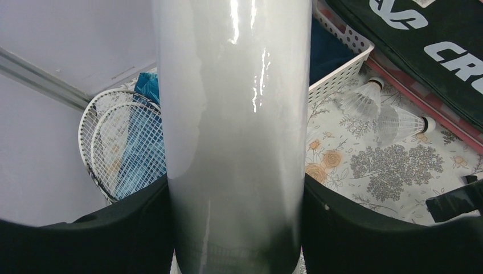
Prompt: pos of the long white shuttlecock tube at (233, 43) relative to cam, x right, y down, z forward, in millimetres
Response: (-3, -30, 76)

